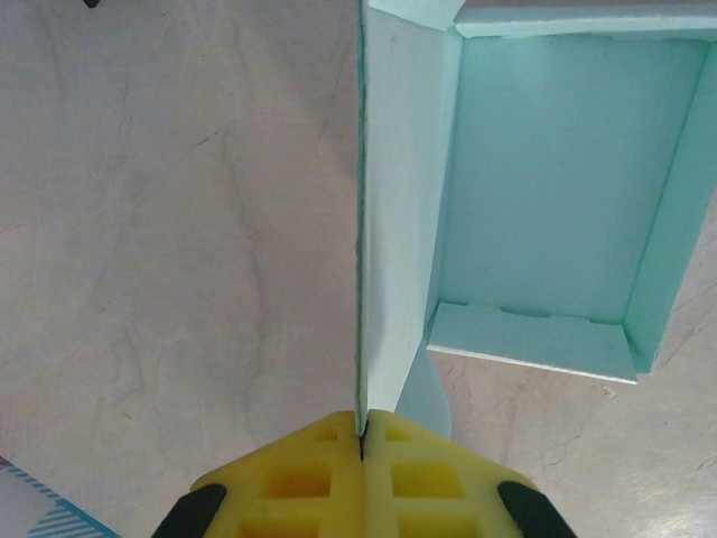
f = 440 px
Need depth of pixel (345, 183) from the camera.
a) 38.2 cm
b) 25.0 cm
b
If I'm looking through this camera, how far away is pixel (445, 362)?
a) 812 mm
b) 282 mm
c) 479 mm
b
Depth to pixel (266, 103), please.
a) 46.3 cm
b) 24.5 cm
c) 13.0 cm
b
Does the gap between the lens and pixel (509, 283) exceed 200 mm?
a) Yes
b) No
a
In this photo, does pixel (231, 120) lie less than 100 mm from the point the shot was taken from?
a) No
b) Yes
a
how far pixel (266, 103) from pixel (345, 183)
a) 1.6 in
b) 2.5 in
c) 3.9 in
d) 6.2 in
b
